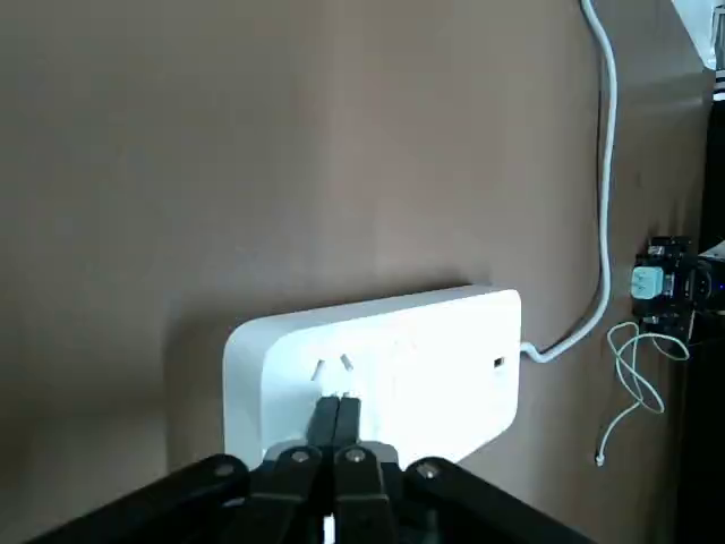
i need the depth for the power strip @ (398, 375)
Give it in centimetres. About 19.0 cm.
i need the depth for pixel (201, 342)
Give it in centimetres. About 15.4 cm.
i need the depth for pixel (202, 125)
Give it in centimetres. About 14.8 cm.
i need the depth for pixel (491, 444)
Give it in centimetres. About 31.9 cm.
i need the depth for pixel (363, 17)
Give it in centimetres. About 19.8 cm.
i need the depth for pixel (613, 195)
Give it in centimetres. About 48.9 cm.
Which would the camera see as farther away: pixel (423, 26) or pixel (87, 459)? Probably pixel (423, 26).
